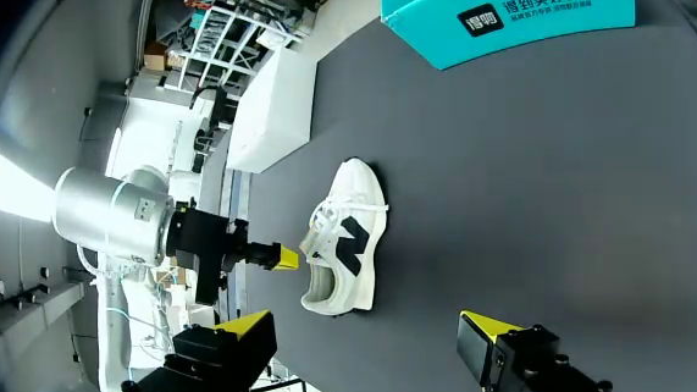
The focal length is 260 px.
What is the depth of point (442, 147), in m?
0.388
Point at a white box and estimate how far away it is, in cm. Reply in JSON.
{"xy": [271, 126], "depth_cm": 59.1}
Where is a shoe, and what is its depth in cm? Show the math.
Pixel: (347, 224)
Edge pixels: (329, 315), (356, 159)
Apparent size = sqrt((356 - 329)^2 + (315 - 159)^2) = 158 px
Physical size: about 28.3 cm
Depth = focal length * physical size / apparent size = 260 * 28.3 / 158 = 46.6 cm
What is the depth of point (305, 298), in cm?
43.0
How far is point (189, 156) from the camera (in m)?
3.810
